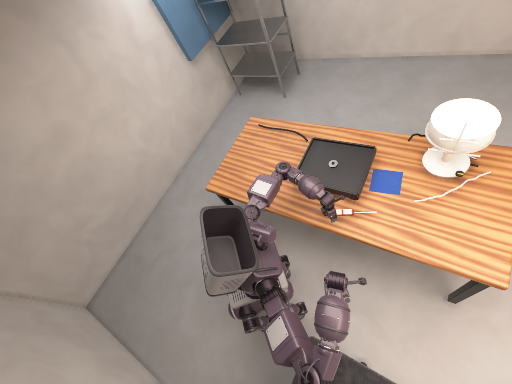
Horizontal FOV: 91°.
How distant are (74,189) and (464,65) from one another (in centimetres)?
435.1

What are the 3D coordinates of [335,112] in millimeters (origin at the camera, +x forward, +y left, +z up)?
(3081, -979, 979)

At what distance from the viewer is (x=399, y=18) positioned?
9.362ft

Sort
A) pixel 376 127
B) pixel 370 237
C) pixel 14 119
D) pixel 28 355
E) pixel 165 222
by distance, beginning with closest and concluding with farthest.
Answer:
pixel 370 237
pixel 28 355
pixel 14 119
pixel 376 127
pixel 165 222

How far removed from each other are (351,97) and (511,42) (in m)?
1.586

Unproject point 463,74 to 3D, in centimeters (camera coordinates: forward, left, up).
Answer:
(273.0, -226.5, 128.3)

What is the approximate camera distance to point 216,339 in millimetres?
2195

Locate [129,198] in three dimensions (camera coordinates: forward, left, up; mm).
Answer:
(2977, 1506, -77)

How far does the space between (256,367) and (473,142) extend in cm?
208.5

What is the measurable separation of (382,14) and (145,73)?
2792 millimetres

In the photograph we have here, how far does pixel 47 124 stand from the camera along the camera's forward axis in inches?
85.27

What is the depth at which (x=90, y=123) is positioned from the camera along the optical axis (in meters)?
2.439

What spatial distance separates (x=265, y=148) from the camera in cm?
214.4

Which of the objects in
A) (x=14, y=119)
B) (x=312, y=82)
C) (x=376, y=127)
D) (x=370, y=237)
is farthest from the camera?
(x=312, y=82)

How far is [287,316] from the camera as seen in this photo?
103.7 centimetres

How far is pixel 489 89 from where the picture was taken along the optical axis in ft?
8.309

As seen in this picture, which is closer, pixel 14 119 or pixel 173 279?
pixel 14 119

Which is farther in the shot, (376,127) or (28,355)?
(376,127)

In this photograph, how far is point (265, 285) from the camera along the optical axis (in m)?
1.177

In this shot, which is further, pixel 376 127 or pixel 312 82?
pixel 312 82

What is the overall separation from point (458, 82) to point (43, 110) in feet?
13.318

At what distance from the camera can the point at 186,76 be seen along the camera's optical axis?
321.7 centimetres

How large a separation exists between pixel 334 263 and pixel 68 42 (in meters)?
2.985
